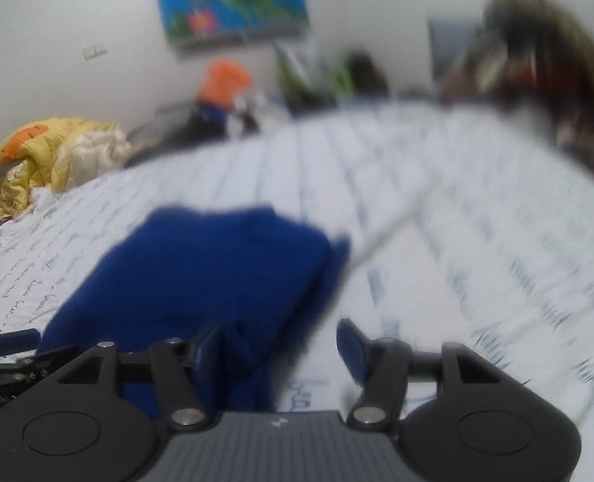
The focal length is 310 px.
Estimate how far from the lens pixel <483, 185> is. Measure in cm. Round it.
Approximately 36 centimeters.
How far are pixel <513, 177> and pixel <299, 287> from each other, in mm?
Just about 382 millimeters.
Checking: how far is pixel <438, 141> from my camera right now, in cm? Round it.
53 centimeters from the camera.
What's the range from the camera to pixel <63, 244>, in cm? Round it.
Roughly 42 centimeters.
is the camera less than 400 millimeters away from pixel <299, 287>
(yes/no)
Yes
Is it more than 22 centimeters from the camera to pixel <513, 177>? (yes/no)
Yes
